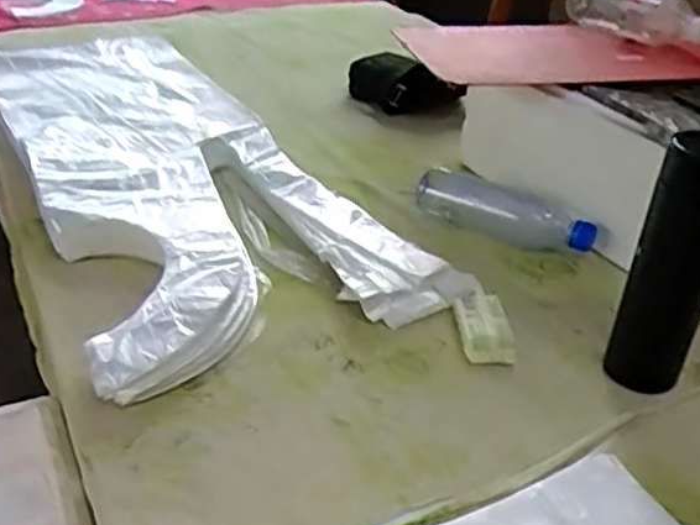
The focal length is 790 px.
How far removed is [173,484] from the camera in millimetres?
579

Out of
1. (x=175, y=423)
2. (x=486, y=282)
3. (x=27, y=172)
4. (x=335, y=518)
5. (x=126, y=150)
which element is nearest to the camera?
(x=335, y=518)

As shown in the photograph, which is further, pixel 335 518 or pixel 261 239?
pixel 261 239

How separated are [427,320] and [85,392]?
324mm

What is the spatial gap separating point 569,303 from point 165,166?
0.497m

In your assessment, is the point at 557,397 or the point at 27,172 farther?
the point at 27,172

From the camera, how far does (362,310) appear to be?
771mm

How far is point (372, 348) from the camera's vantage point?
2.413ft

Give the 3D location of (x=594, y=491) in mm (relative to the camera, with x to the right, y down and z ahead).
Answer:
(175, 164, 569)

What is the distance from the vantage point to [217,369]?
695mm

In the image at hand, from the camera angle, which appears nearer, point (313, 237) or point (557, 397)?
point (557, 397)

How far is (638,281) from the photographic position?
67.1 centimetres

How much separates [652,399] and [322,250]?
351 millimetres

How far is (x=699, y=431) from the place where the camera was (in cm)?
65.0

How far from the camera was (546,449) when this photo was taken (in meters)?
0.612

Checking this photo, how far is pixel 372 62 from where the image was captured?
1.353 m

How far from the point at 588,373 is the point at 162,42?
1142mm

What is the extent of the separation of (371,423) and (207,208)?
0.339 metres

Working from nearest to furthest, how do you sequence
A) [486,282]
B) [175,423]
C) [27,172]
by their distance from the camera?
1. [175,423]
2. [486,282]
3. [27,172]

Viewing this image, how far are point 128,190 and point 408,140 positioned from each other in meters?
0.460

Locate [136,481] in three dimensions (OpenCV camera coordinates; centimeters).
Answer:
(-15.8, 16.2, 58.2)

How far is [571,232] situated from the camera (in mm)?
861

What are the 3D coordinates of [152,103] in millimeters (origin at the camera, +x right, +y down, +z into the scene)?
(-296, -240, 1178)
